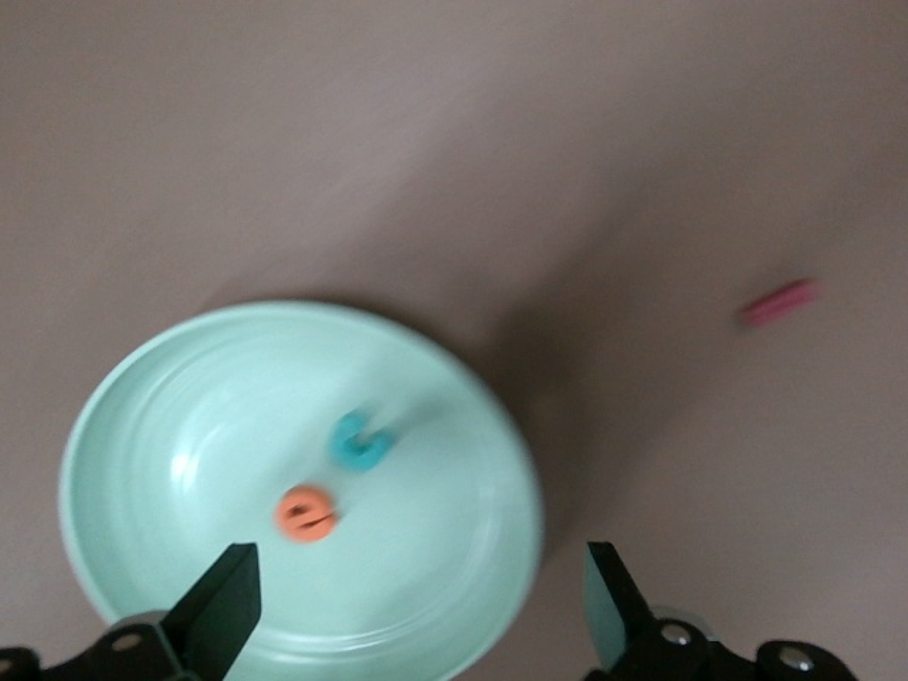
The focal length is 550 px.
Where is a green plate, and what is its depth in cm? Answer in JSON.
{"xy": [186, 424], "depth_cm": 23.3}
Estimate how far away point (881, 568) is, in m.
0.263
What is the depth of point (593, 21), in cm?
20.0
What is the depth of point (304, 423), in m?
0.233
